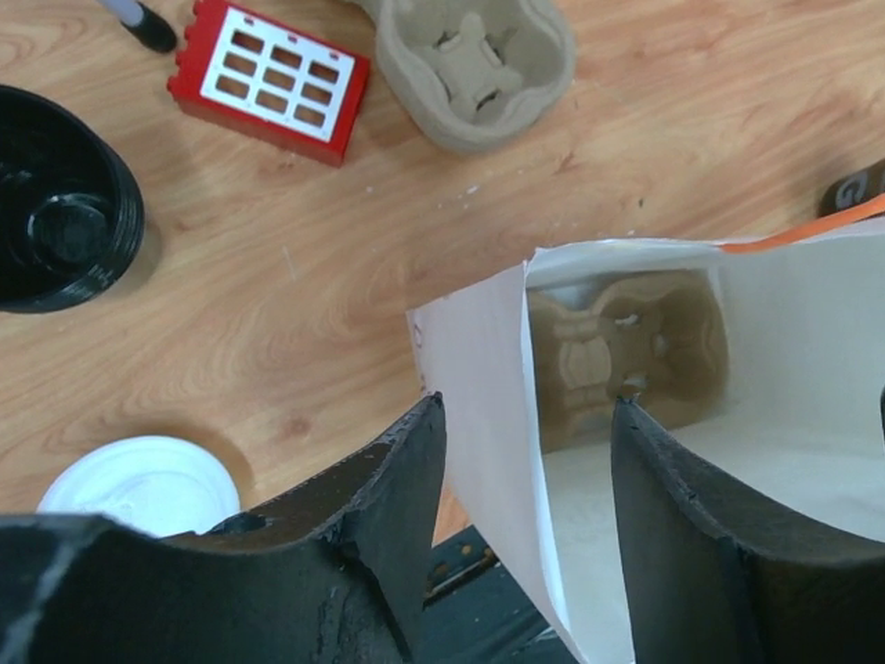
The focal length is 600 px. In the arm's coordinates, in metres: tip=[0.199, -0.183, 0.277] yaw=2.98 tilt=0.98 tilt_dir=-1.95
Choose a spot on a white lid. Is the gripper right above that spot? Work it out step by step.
White lid: at (150, 480)
Going straight down, the gripper lands at: (511, 404)
Gap right in the image ≈ -0.142 m
Gap up in the image ≈ -0.055 m
Image right, in the arm's axes = (cos(yaw), sin(yaw)) = (cos(2.98), sin(2.98)) = (-0.987, 0.161)
Image up, in the arm's axes = (-sin(yaw), cos(yaw)) = (-0.161, -0.987)
Move = gap right × image right + gap up × image up = -0.142 × (-0.987, 0.161) + (-0.055) × (-0.161, -0.987) = (0.149, 0.031) m
Target = tip + move = (0.199, -0.183) + (0.149, 0.031) = (0.348, -0.152) m
Length of the move = √(0.149² + 0.031²) = 0.152 m
Lined up (within 0.02 m)? 0.152 ≥ 0.02, so no
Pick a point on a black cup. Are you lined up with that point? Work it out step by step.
Black cup: at (40, 204)
Going straight down, the gripper lands at: (511, 404)
Gap right in the image ≈ -0.193 m
Gap up in the image ≈ 0.091 m
Image right, in the arm's axes = (cos(yaw), sin(yaw)) = (cos(2.98), sin(2.98)) = (-0.987, 0.161)
Image up, in the arm's axes = (-sin(yaw), cos(yaw)) = (-0.161, -0.987)
Move = gap right × image right + gap up × image up = -0.193 × (-0.987, 0.161) + 0.091 × (-0.161, -0.987) = (0.176, -0.121) m
Target = tip + move = (0.199, -0.183) + (0.176, -0.121) = (0.375, -0.304) m
Length of the move = √(0.176² + (-0.121)²) = 0.214 m
Lined up (within 0.02 m)? 0.214 ≥ 0.02, so no
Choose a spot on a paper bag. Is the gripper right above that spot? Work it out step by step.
Paper bag: at (842, 303)
Going straight down, the gripper lands at: (511, 404)
Gap right in the image ≈ 0.208 m
Gap up in the image ≈ 0.047 m
Image right, in the arm's axes = (cos(yaw), sin(yaw)) = (cos(2.98), sin(2.98)) = (-0.987, 0.161)
Image up, in the arm's axes = (-sin(yaw), cos(yaw)) = (-0.161, -0.987)
Move = gap right × image right + gap up × image up = 0.208 × (-0.987, 0.161) + 0.047 × (-0.161, -0.987) = (-0.213, -0.013) m
Target = tip + move = (0.199, -0.183) + (-0.213, -0.013) = (-0.014, -0.196) m
Length of the move = √((-0.213)² + (-0.013)²) = 0.213 m
Lined up (within 0.02 m)? 0.213 ≥ 0.02, so no
